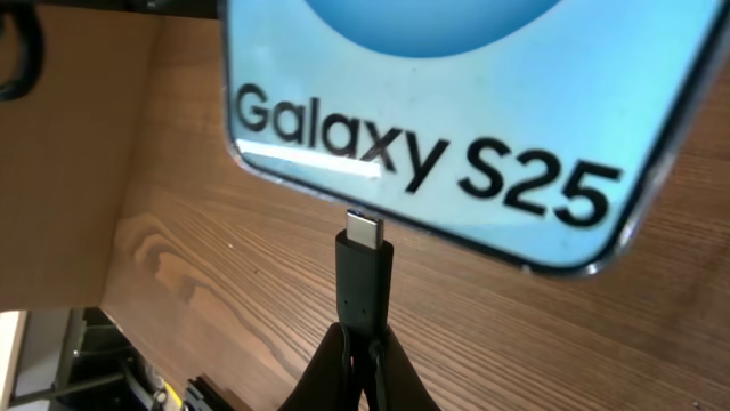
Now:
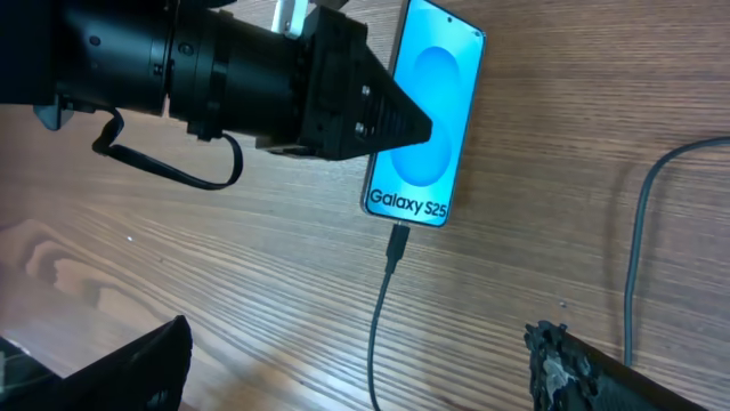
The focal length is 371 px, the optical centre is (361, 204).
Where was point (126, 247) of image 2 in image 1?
[225, 253]
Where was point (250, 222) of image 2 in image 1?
hidden
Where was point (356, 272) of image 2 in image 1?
[452, 321]
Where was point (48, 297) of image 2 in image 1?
[148, 284]
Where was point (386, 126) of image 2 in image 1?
moved
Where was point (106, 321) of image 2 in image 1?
[194, 317]
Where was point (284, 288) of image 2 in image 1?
hidden
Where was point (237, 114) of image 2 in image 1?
moved
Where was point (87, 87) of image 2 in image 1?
moved
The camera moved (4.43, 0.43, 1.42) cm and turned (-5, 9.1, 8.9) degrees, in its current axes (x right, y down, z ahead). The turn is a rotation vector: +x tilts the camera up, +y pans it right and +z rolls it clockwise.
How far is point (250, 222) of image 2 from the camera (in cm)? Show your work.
Same point in image 1: hidden, so can't triangulate
Estimated depth: about 38.1 cm
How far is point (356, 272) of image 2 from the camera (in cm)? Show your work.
Same point in image 1: (452, 321)
Lens distortion: small
Corrected for the turn = (452, 321) rotated by (5, -9.1, -8.9) degrees = (404, 273)
Shift in x = 404 - 356 = 48 px
Pixels from centre = 404 - 361 = 43 px
Depth = (focal length * move right - pixels from centre * move ahead) / shift = (371 * 4.43 - 43 * 1.42) / 48 = (1643.53 - 61.06) / 48 = 1582.47 / 48 = 33.0 cm
